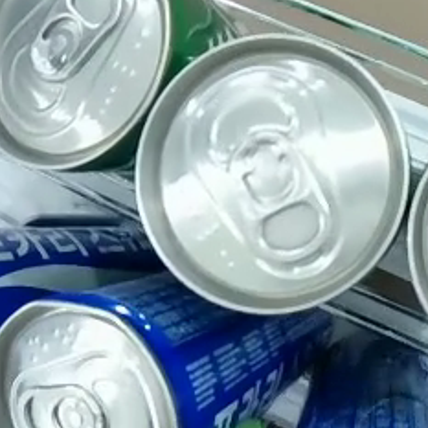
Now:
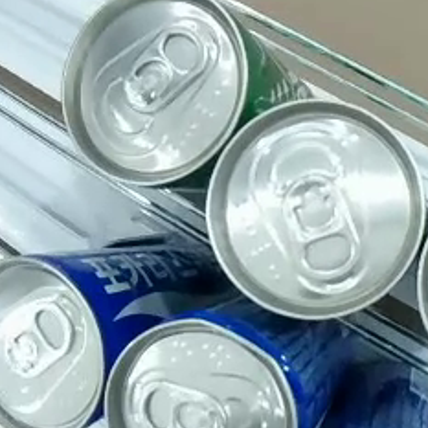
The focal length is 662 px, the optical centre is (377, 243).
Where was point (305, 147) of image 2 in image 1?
[251, 98]
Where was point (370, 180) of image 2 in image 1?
[335, 130]
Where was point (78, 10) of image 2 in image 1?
out of view
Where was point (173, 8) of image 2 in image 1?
out of view
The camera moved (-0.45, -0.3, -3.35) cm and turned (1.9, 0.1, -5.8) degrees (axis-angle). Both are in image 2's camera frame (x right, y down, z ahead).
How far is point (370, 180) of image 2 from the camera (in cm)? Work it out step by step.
In image 1: (335, 130)
Lens distortion: small
Without the rotation = (335, 130) rotated by (-1.9, -0.1, 5.8) degrees = (345, 149)
Disparity in y = 149 - 180 = -31 px
Pixels from centre = 149 - 243 = -94 px
Depth = (focal length × move down - pixels from centre × move ahead) / disparity = (662 × (-0.3) - (-94) × (-3.35)) / (-31) = (-198.6 - 314.9) / (-31) = -513.5 / (-31) = 16.6 cm
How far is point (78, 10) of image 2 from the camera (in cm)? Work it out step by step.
In image 1: out of view, so can't triangulate
Estimated depth ≈ 29.8 cm
